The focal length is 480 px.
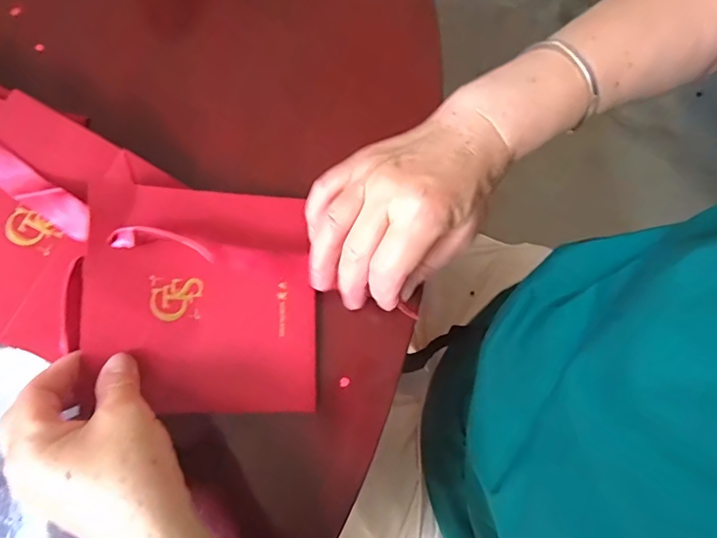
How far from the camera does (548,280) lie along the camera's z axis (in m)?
0.377

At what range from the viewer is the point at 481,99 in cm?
29.1

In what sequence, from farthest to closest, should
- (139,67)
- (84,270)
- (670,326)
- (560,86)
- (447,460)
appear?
(447,460)
(139,67)
(560,86)
(84,270)
(670,326)

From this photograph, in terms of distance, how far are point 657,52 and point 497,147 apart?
10.0cm

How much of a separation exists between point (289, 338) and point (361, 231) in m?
0.085

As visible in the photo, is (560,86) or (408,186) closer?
(408,186)

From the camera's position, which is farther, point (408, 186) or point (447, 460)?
point (447, 460)

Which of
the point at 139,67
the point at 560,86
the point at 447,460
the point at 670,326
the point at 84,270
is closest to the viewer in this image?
the point at 670,326

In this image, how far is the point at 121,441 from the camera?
0.208m

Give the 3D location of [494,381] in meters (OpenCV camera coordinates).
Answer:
(0.101, 0.085, 0.361)

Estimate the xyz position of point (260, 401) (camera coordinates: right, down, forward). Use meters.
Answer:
(-0.061, 0.081, 0.282)

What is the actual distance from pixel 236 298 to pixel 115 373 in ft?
0.272

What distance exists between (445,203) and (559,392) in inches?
5.19

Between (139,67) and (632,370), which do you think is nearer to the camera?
(632,370)

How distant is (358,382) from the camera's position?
0.985 feet

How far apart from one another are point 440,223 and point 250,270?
0.402ft

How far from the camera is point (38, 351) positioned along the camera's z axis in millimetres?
269

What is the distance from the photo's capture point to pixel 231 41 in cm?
37.5

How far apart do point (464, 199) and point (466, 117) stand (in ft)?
0.188

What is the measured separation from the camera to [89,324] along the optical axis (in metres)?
0.262

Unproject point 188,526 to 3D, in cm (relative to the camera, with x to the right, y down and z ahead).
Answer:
(-7.8, 11.7, 20.4)

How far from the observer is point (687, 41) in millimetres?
285

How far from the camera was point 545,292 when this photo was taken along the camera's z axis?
372 millimetres
